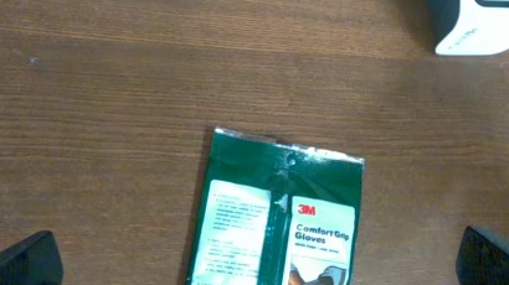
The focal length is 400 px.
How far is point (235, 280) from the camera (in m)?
0.325
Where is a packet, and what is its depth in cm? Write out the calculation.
Position in the image: (278, 214)
Opposite edges: (196, 229), (352, 255)
Size in pixels = sqrt((352 - 196)^2 + (255 - 229)^2) = 158 px
Real size: about 13.4 cm
Distance from the camera = focal length * real size / size in pixels = 400 * 13.4 / 158 = 33.9 cm
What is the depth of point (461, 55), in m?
0.426
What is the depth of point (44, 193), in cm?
31.4
